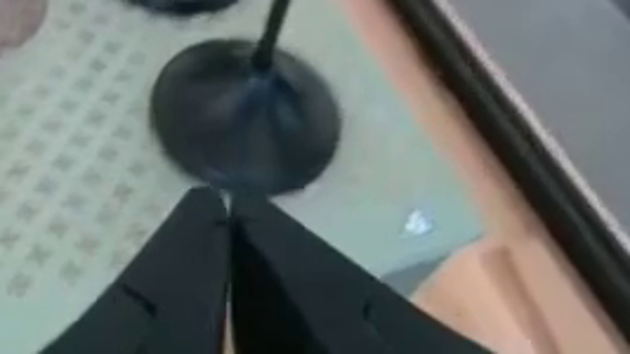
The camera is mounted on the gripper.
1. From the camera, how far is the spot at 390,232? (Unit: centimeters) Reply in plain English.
About 26.9 centimetres.
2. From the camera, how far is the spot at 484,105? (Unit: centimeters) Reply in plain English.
About 49.6 centimetres.
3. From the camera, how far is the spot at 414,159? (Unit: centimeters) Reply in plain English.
About 29.0 centimetres.
